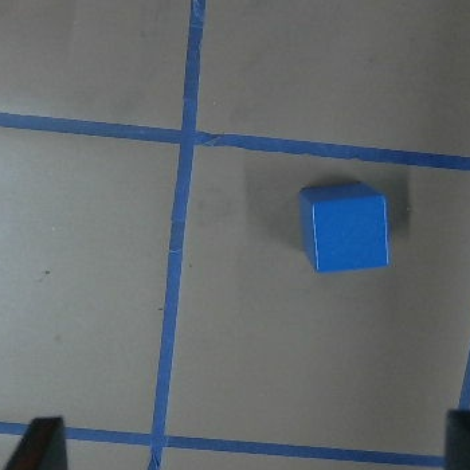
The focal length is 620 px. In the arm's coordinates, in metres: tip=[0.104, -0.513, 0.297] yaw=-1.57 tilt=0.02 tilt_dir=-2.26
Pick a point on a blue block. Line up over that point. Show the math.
Blue block: at (344, 219)
Spot straight below the gripper: (215, 231)
Gap right in the image ≈ 0.082 m
Gap up in the image ≈ 0.014 m
Image right, in the arm's axes = (cos(yaw), sin(yaw)) = (cos(-1.57), sin(-1.57)) = (0.001, -1.000)
Image up, in the arm's axes = (-sin(yaw), cos(yaw)) = (1.000, 0.001)
Move = gap right × image right + gap up × image up = 0.082 × (0.001, -1.000) + 0.014 × (1.000, 0.001) = (0.014, -0.082) m
Goal = tip + move = (0.104, -0.513) + (0.014, -0.082) = (0.118, -0.595) m
Length of the move = √(0.014² + (-0.082)²) = 0.083 m
Already lined up (within 0.02 m)? 0.083 ≥ 0.02, so no
